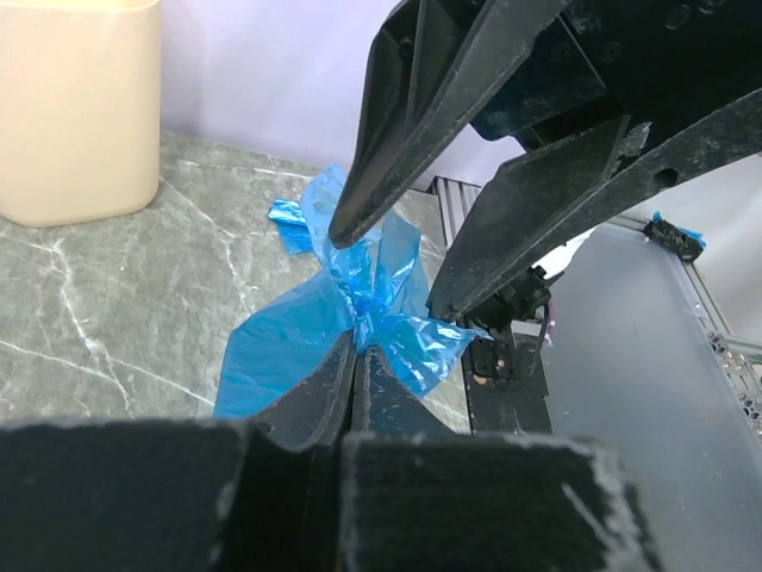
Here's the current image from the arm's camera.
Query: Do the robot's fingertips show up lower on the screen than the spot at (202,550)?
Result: no
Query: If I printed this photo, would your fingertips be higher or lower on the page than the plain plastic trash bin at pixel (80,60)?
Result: lower
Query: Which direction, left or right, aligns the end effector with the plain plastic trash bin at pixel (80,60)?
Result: left
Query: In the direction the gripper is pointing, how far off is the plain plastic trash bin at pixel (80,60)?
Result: 12.9 inches
